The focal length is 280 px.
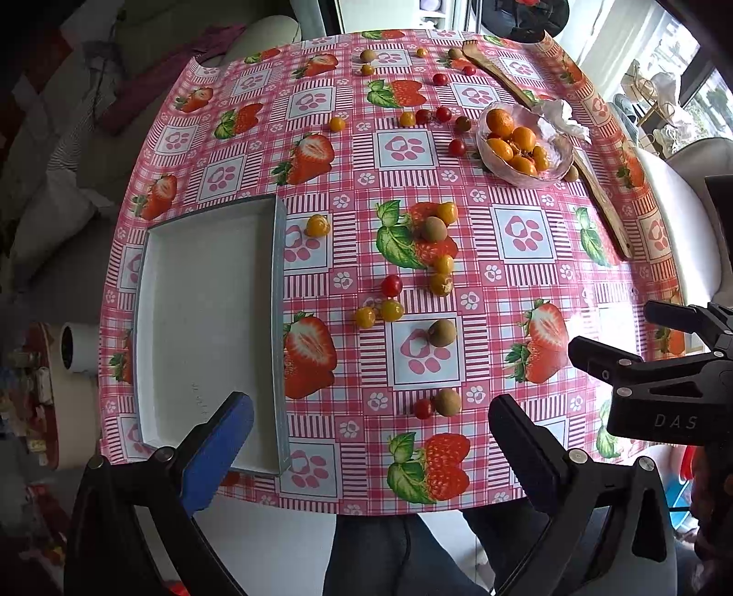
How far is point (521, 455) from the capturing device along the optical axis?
0.259 ft

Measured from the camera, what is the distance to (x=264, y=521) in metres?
0.78

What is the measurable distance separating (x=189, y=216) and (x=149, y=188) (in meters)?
0.16

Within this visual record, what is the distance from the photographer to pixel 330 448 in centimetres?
26.4

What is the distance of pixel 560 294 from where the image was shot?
10.38 inches

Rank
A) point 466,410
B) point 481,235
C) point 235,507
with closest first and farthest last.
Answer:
point 466,410 < point 481,235 < point 235,507

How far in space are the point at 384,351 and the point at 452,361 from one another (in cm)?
6.8

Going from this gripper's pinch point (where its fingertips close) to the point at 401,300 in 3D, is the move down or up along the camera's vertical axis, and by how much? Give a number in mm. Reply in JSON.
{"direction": "up", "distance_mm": 47}

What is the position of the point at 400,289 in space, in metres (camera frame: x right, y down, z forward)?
(0.030, -0.022, 0.270)

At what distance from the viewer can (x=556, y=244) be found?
10.71 inches

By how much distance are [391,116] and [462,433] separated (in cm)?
40.0

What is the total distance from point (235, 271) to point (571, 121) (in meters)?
0.51

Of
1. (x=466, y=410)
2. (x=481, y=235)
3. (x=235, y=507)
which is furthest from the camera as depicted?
(x=235, y=507)

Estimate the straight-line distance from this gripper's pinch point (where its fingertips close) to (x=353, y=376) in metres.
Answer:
0.15

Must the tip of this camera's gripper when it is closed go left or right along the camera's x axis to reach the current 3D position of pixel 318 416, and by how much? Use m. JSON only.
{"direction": "left", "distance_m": 0.051}

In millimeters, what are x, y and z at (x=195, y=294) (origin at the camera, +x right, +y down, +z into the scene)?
(-212, -23, 298)

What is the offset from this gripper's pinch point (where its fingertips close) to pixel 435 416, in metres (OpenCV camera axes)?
(0.065, 0.067, 0.129)

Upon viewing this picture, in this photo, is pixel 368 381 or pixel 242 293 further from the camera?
pixel 242 293

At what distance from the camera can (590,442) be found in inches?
9.15

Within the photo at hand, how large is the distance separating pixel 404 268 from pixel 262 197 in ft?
0.57

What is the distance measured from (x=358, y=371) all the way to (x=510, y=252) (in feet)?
0.67

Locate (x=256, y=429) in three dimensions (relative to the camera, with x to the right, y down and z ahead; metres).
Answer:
(-0.121, 0.125, 0.269)

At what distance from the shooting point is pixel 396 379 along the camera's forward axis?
0.27m

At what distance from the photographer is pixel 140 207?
1.016 feet

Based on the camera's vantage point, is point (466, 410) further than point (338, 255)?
No

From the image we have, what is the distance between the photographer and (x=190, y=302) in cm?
29.7

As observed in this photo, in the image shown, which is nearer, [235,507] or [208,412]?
[208,412]
